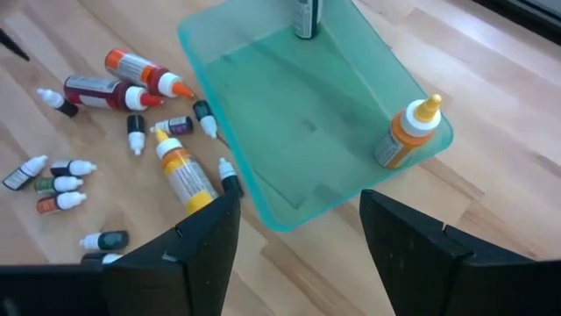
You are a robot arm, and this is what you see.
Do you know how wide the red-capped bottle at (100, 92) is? 3.3 centimetres
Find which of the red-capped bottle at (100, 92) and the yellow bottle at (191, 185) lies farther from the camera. the red-capped bottle
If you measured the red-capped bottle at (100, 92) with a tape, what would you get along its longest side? 11.9 centimetres
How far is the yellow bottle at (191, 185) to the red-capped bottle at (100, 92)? 16.8 centimetres
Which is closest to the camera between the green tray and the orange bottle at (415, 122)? the orange bottle
